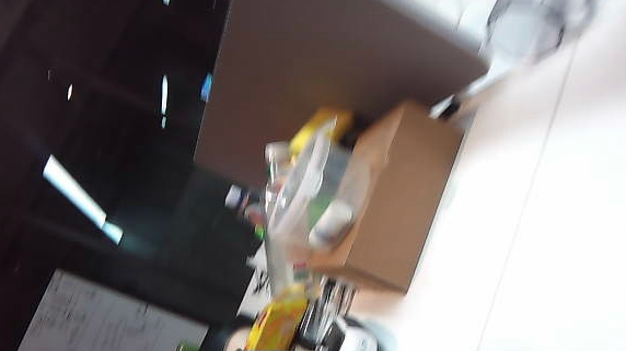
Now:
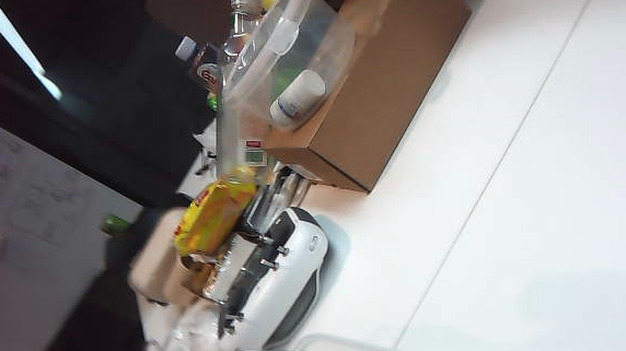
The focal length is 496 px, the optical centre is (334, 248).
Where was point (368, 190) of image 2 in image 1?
[404, 291]
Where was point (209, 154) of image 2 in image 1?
[262, 273]
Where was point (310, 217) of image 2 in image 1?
[357, 322]
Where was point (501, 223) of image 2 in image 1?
[516, 309]
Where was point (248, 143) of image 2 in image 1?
[295, 265]
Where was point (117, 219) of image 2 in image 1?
[187, 344]
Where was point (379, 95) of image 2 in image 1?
[398, 210]
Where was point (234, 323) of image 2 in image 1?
out of view
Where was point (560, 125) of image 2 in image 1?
[548, 219]
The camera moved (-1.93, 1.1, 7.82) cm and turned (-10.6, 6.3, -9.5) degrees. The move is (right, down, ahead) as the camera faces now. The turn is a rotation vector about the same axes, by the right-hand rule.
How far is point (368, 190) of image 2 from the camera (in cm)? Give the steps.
Same point in image 1: (404, 291)
Lens distortion: small
Corrected for the turn = (404, 291) rotated by (10.6, -6.3, 9.5) degrees = (349, 206)
Shift in x = 349 − 368 = -19 px
Pixels from centre = 349 − 334 = 15 px
Depth = (focal length × move right − pixels from centre × move ahead) ÷ shift = (496 × (-1.93) − 15 × 7.82) ÷ (-19) = (-957.28 − 117.3) ÷ (-19) = -1074.58 ÷ (-19) = 56.6 cm
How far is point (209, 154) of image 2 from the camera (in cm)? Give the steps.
Same point in image 1: (262, 273)
Lens distortion: small
Corrected for the turn = (262, 273) rotated by (10.6, -6.3, 9.5) degrees = (209, 163)
Shift in y = 163 − 154 = 9 px, too small to triangulate
Estimated depth ≈ 134.5 cm
